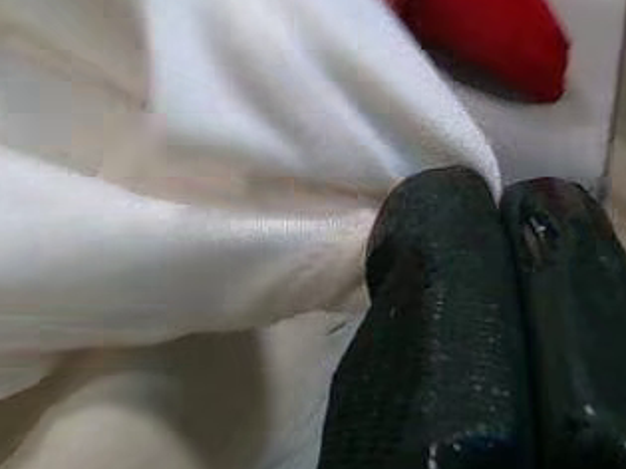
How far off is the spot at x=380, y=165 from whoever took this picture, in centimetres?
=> 9.7 centimetres.
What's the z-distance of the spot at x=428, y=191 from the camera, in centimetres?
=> 8.5 centimetres.
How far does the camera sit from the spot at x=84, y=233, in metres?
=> 0.110 metres.
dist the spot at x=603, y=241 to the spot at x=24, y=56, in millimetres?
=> 110 millimetres.
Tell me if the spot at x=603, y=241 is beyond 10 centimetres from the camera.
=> No.
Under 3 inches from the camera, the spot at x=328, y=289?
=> No.
